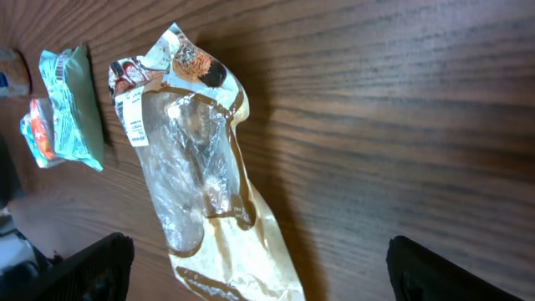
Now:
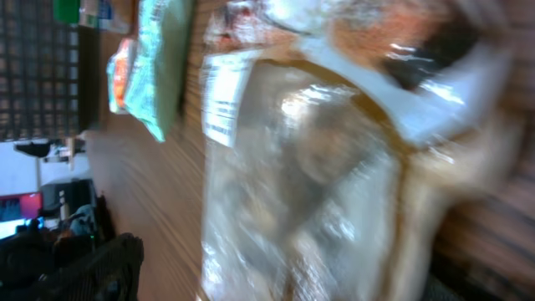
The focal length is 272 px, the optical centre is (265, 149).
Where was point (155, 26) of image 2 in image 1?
[62, 83]
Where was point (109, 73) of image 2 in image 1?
[25, 134]
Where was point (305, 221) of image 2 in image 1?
[205, 167]
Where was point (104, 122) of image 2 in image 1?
[28, 185]
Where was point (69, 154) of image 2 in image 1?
out of view
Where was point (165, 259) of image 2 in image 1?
[139, 265]
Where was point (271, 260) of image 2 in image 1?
[196, 197]
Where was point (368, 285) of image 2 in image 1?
[238, 181]
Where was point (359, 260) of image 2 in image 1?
[231, 171]
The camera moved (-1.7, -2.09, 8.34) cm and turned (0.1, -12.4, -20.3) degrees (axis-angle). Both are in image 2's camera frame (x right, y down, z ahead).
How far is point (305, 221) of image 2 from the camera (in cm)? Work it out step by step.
Same point in image 1: (205, 167)
Lens distortion: small
Corrected for the turn = (205, 167) rotated by (-0.1, 12.4, 20.3) degrees = (261, 156)
Disparity in y = 156 - 221 = -65 px
Pixels from centre = 156 - 149 = 7 px
Depth = (focal length * move down - pixels from centre * move ahead) / disparity = (272 * (-2.09) - 7 * 8.34) / (-65) = (-568.48 - 58.38) / (-65) = -626.86 / (-65) = 9.6 cm
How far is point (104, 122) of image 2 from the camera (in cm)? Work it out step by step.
Same point in image 1: (28, 185)
Lens distortion: small
Corrected for the turn = (28, 185) rotated by (-0.1, 12.4, 20.3) degrees = (117, 117)
Disparity in x = 117 - 104 = 13 px
Pixels from centre = 117 - 265 = -148 px
Depth = (focal length * move right - pixels from centre * move ahead) / disparity = (272 * (-1.7) - (-148) * 8.34) / 13 = (-462.4 - (-1234.32)) / 13 = 771.92 / 13 = 59.4 cm
